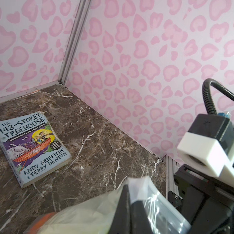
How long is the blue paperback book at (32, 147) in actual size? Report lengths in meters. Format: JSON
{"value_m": 0.20}

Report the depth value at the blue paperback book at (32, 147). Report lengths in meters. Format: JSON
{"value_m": 0.38}

